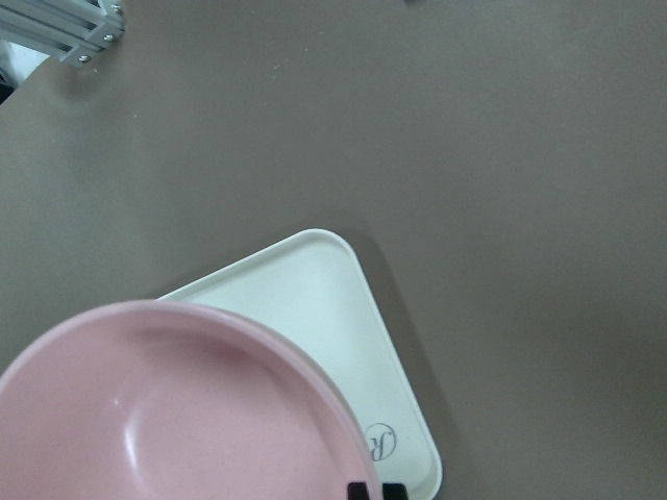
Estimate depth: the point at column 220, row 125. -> The point at column 220, row 125 lies at roughly 15.9 inches from the camera.
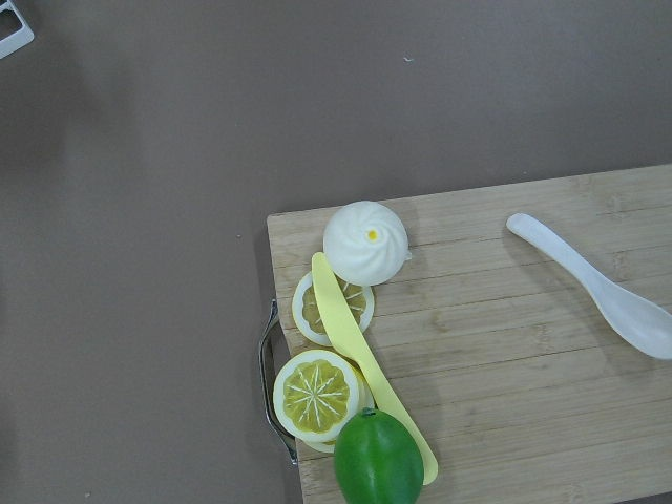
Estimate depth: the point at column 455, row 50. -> The point at column 455, row 50 lies at roughly 16.1 inches from the camera.
